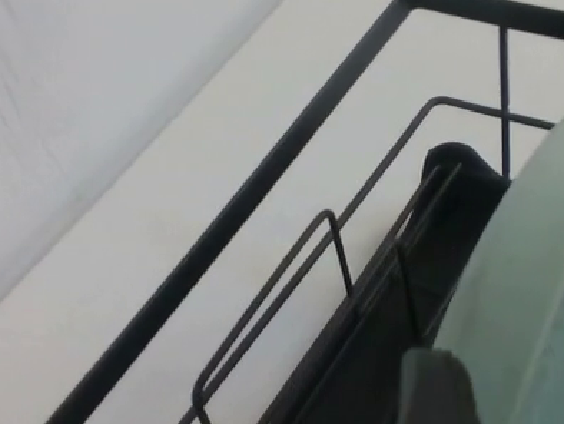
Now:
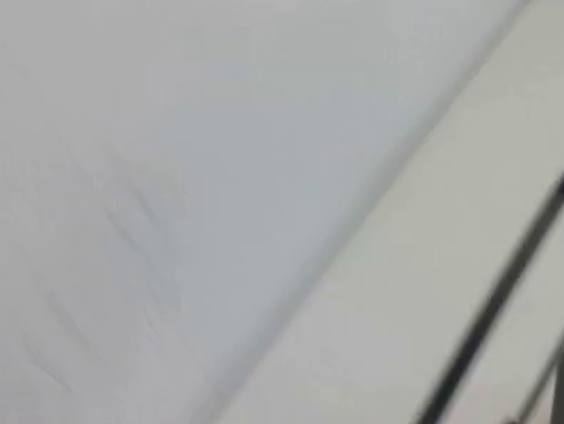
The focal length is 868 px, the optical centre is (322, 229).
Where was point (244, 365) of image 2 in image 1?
[120, 203]
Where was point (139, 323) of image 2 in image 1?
[5, 152]
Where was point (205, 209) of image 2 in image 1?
[76, 36]
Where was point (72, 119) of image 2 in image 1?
out of view
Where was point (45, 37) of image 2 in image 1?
out of view
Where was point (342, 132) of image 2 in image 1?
out of view
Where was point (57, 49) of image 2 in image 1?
out of view
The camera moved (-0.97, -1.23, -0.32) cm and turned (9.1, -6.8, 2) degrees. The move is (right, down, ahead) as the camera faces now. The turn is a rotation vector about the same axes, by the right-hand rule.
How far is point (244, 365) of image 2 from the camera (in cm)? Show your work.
Same point in image 1: (120, 203)
Lens distortion: small
Corrected for the turn = (120, 203) rotated by (-9.1, 6.8, -2) degrees = (227, 346)
Shift in y = 346 − 365 = -19 px
Pixels from centre = 346 − 229 = 117 px
Depth = (focal length × move down − pixels from centre × move ahead) / shift = (868 × (-1.23) − 117 × (-0.32)) / (-19) = (-1067.64 − (-37.44)) / (-19) = -1030.2 / (-19) = 54.2 cm
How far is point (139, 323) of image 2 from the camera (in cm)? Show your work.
Same point in image 1: (5, 152)
Lens distortion: small
Corrected for the turn = (5, 152) rotated by (-9.1, 6.8, -2) degrees = (118, 300)
Shift in y = 300 − 323 = -23 px
Pixels from centre = 300 − 229 = 71 px
Depth = (focal length × move down − pixels from centre × move ahead) / shift = (868 × (-1.23) − 71 × (-0.32)) / (-23) = (-1067.64 − (-22.72)) / (-23) = -1044.92 / (-23) = 45.4 cm
